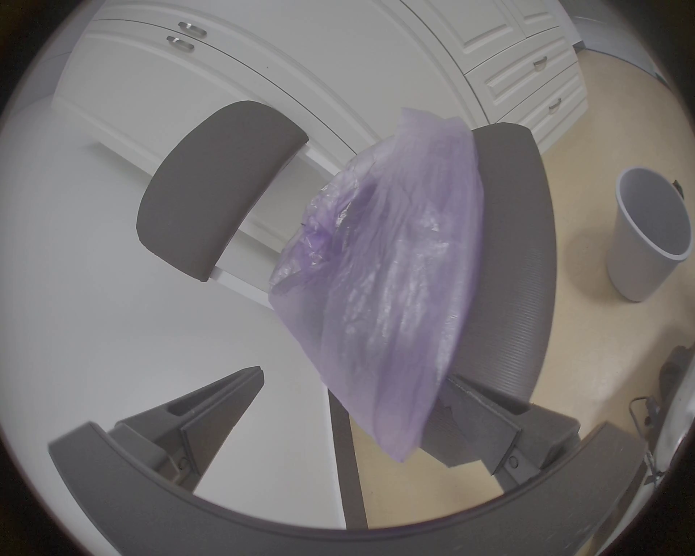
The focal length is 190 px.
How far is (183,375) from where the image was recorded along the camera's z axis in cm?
35.3

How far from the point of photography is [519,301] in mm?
97

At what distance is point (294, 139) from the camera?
0.340 m

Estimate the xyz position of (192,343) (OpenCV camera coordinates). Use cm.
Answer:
(-43.9, 18.4, 42.6)

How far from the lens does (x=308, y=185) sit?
476 millimetres

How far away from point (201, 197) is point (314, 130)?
311 mm

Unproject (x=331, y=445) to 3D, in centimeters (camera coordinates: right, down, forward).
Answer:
(-5.2, 55.5, 49.5)

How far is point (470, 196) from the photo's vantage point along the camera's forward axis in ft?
0.393

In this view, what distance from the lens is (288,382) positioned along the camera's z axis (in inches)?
22.51

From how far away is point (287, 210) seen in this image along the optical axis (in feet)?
1.723

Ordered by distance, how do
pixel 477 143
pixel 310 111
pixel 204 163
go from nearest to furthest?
1. pixel 477 143
2. pixel 204 163
3. pixel 310 111

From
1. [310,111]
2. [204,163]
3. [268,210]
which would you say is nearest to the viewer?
[204,163]

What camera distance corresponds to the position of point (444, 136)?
164 millimetres

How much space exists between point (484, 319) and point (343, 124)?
50.8cm

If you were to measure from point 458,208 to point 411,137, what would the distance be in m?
0.129

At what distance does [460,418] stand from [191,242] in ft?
1.273

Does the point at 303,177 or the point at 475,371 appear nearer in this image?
the point at 475,371

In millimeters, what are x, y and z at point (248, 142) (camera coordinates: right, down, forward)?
(-192, -267, 292)

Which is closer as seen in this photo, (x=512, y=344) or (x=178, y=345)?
(x=512, y=344)

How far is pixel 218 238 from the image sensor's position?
28.2 cm

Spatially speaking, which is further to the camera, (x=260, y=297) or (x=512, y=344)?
(x=260, y=297)

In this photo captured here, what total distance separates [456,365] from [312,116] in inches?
21.35

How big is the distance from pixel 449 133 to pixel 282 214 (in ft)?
1.570
